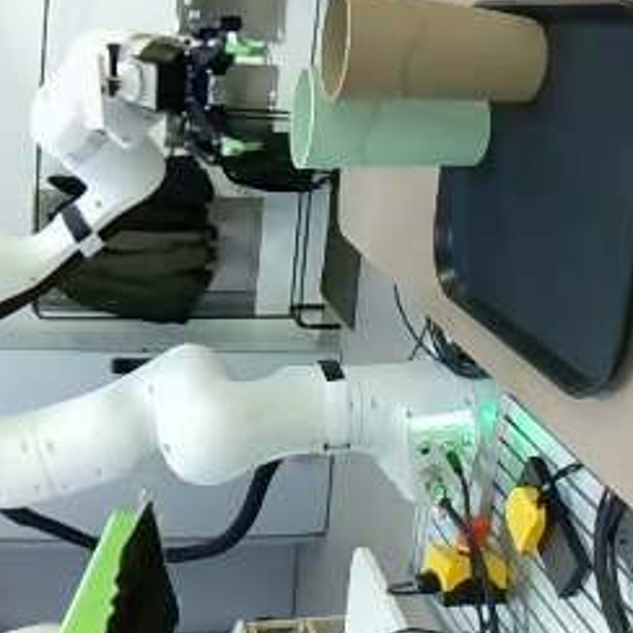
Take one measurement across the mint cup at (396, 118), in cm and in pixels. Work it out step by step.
Real size ≈ 16.9 cm
Edges: (291, 118), (489, 118)
Size in pixels = 489 - 291 = 198 px
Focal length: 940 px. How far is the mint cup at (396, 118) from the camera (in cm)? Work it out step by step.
Distance from the camera = focal length · real size / size in pixels = 940 · 16.9 / 198 = 80.2 cm
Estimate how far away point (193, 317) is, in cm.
454.4
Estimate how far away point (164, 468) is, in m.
4.446
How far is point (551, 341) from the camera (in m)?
0.681
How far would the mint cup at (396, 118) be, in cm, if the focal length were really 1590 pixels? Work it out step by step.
Distance from the camera = focal length · real size / size in pixels = 1590 · 16.9 / 198 = 135.7 cm
